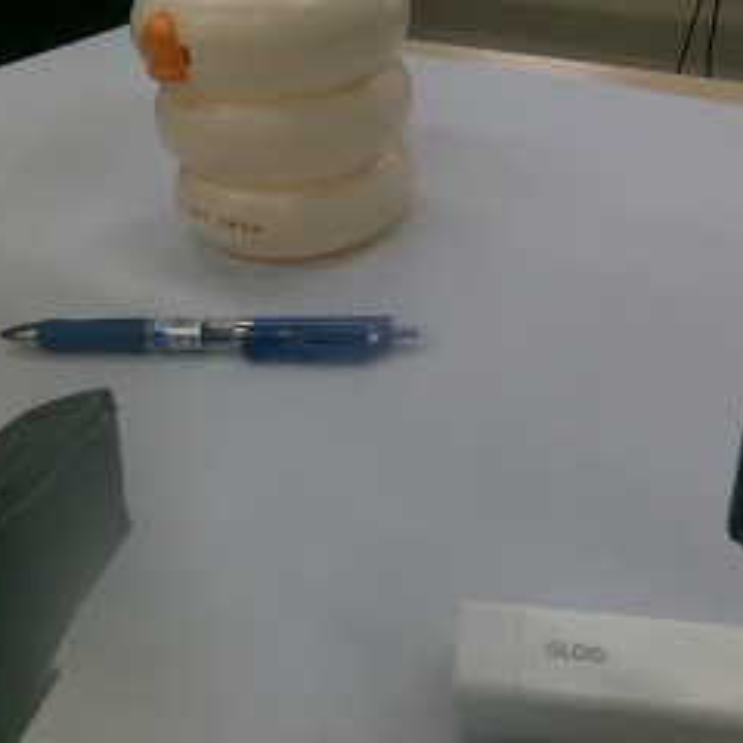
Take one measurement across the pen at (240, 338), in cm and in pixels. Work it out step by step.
Physical span ≈ 14.7 cm
Opposite edges: (4, 338), (419, 338)
Span in pixels = 419 − 4 = 415 px
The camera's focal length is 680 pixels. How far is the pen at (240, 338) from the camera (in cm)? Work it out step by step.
Distance = focal length × physical span ÷ span in pixels = 680 × 14.7 ÷ 415 = 24.1 cm
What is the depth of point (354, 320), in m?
0.224
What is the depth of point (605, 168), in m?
0.314
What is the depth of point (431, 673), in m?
0.140
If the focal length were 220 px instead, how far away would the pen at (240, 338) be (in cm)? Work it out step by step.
Distance = focal length × physical span ÷ span in pixels = 220 × 14.7 ÷ 415 = 7.8 cm
